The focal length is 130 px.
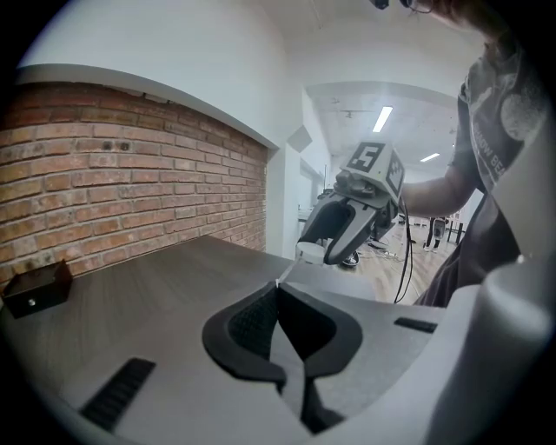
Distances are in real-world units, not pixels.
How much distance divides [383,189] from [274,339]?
0.305 meters

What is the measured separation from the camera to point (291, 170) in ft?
4.312

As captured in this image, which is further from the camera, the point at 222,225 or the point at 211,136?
the point at 222,225

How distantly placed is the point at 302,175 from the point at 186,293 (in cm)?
254.2

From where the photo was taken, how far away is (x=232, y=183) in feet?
2.874

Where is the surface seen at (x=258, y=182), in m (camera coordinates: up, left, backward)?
(0.343, 0.173, -1.164)

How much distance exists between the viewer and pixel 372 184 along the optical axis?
15.8 cm

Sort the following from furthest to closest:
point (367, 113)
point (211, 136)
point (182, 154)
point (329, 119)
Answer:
point (329, 119) → point (367, 113) → point (211, 136) → point (182, 154)

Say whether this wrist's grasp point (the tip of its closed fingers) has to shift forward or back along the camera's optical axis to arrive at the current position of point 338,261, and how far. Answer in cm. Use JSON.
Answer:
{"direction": "forward", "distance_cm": 5.1}

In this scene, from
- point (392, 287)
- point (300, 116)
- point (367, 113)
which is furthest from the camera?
point (367, 113)

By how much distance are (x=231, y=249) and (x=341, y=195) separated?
50.6 cm

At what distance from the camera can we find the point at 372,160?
0.150 meters

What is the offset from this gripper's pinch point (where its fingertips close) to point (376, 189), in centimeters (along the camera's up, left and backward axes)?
(9.8, -13.1, -4.6)

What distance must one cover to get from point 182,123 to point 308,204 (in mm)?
2924

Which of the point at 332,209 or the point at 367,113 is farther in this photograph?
the point at 367,113

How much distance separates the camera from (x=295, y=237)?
1665 millimetres

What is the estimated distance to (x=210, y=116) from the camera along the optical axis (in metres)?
0.562

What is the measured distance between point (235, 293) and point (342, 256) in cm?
28.4

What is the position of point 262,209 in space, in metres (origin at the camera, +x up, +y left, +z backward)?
(0.104, 0.144, -1.282)

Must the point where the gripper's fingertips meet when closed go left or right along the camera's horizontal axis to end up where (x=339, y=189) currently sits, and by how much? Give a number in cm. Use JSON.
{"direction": "right", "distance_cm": 9.8}

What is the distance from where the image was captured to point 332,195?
22.5cm

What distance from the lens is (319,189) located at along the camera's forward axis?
4.054 metres

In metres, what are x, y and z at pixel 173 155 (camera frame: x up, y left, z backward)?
(0.309, 0.492, -0.486)

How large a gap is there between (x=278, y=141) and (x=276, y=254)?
1.128 meters

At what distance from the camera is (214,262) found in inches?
17.41

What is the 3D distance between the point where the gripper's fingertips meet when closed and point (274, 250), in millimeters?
1293

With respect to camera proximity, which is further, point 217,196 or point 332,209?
point 217,196
